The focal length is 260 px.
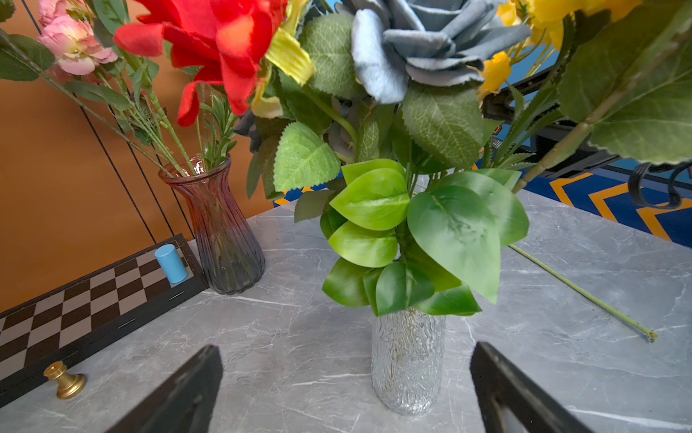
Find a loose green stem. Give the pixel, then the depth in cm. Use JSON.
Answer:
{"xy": [581, 292], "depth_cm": 40.3}

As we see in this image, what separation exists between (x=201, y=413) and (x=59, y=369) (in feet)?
1.409

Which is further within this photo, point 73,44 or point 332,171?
point 73,44

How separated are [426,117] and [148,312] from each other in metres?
0.508

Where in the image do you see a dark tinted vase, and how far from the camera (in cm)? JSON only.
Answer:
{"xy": [224, 230], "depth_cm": 42.7}

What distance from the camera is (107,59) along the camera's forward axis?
0.325 metres

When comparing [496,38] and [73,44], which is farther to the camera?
[73,44]

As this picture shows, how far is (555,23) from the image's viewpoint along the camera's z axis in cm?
13.6

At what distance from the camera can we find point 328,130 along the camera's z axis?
17.4 cm

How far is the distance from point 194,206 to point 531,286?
53.8 centimetres

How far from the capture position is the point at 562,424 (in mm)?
64

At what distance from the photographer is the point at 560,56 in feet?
0.462

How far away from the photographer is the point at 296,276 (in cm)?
49.0

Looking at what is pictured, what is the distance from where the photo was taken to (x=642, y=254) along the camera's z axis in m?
0.454

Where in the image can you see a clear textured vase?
(406, 365)

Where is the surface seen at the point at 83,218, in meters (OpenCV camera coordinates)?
(-0.506, 0.003, 0.510)

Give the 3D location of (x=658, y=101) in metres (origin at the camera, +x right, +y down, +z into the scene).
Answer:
(0.137, -0.047, 0.112)

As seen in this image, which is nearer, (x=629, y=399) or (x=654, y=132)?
(x=654, y=132)

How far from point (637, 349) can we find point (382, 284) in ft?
1.307

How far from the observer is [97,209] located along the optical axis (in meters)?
0.517
